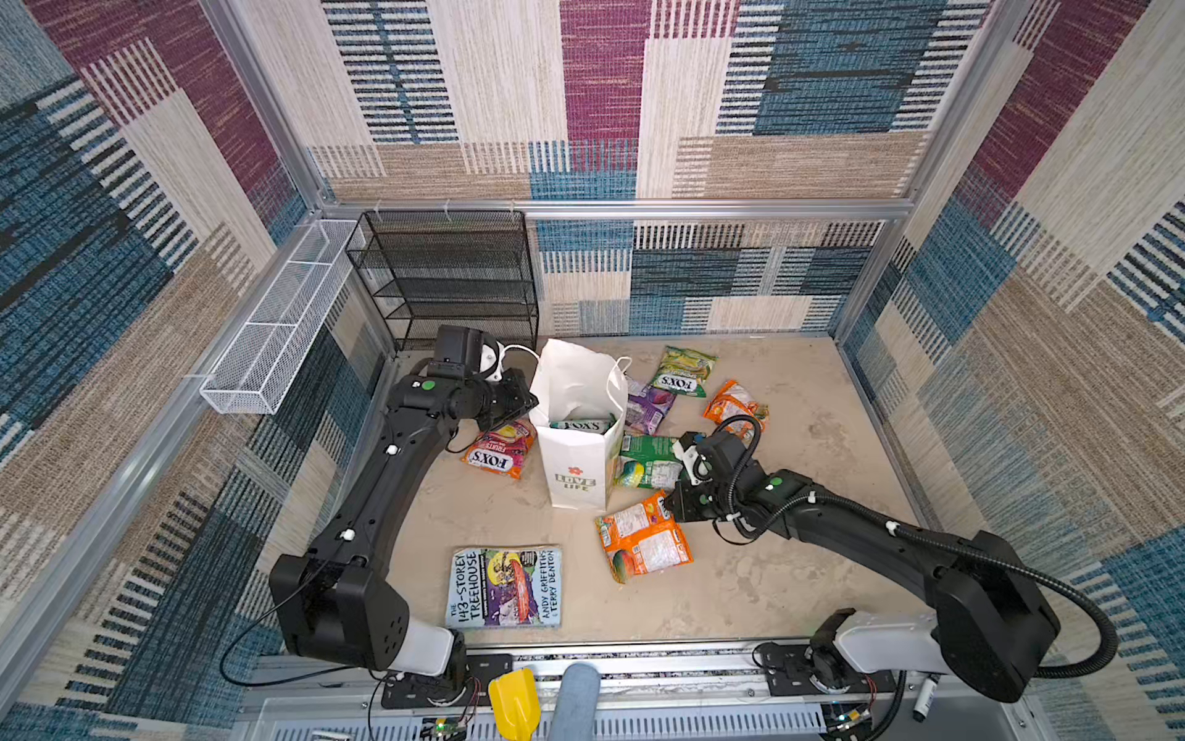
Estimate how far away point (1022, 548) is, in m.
0.74
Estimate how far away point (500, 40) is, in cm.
74.9
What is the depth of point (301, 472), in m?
0.88
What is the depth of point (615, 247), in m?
1.08
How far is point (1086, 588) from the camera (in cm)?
64.9
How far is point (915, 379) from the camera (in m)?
0.99
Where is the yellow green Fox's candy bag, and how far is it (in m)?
(680, 371), 1.124 m
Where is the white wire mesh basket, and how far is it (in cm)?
(260, 370), 71.8 cm
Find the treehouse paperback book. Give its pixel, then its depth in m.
(489, 588), 0.813 m
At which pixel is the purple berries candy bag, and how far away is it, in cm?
(648, 406), 106.9 cm
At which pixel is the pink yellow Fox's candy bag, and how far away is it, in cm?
(505, 448), 98.1 cm
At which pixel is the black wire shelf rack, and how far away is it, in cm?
(427, 271), 110.5 cm
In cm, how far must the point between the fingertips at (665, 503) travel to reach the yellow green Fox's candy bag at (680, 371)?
37.4
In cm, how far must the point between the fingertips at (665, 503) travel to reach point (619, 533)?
10.0
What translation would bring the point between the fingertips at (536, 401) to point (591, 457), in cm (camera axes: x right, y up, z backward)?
9.5, -9.2, 2.8
